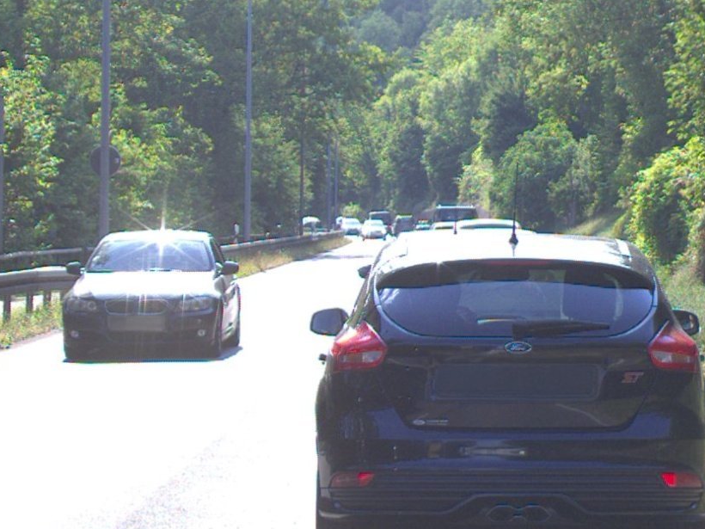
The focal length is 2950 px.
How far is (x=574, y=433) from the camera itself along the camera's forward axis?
12.4 m

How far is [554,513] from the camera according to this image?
12.4m

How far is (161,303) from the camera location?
34.6 meters

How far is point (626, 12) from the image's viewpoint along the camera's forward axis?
77682mm

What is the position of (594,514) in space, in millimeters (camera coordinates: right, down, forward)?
(1018, 1047, 12384)

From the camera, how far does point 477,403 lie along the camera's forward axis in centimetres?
1243

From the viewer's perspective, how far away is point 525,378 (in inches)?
490

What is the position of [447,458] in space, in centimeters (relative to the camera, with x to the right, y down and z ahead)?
(40, 81, 1236)

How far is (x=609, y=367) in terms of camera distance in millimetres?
12194

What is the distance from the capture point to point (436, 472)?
12.4 meters

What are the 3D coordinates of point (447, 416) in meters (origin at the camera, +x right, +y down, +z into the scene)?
(0.40, 0.64, 12.46)

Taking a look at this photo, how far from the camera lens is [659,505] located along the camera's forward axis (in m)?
12.3
